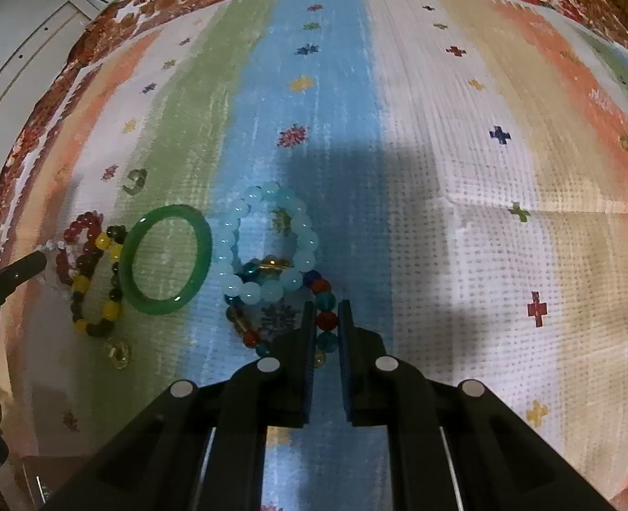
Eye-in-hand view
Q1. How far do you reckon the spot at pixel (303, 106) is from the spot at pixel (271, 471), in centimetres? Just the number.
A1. 23.4

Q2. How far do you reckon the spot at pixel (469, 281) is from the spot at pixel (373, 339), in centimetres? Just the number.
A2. 6.8

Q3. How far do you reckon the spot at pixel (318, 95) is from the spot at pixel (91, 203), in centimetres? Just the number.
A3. 23.3

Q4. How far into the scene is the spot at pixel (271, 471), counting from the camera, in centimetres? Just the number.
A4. 11.3

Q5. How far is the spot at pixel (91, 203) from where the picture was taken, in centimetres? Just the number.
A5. 20.5

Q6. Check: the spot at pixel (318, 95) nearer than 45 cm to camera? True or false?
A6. True

